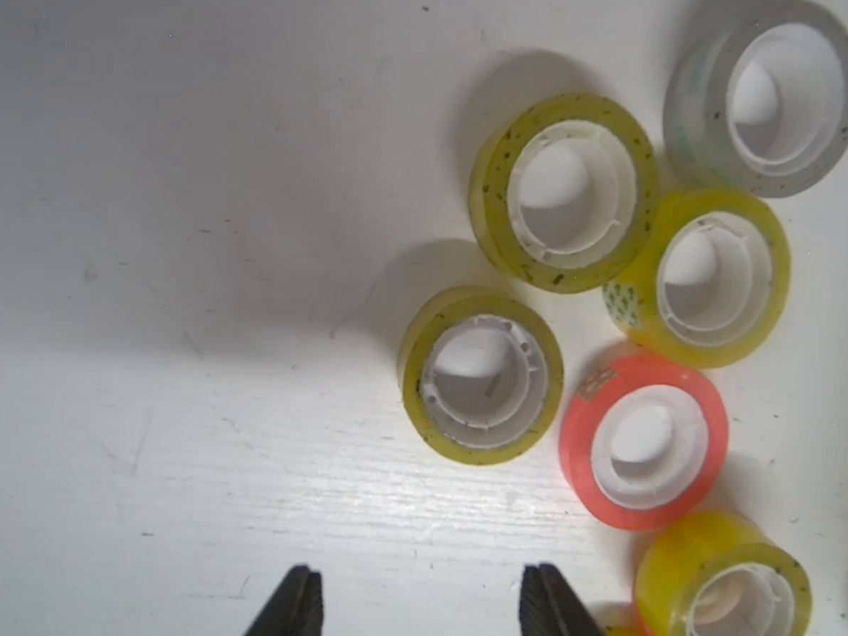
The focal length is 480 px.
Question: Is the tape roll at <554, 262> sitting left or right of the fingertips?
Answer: right

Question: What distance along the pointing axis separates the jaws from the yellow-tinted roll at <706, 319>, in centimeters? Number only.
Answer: 6.9

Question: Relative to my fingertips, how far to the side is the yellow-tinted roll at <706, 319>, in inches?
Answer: right by 3.4

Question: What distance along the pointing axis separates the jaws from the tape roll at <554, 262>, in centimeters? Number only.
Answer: 6.1

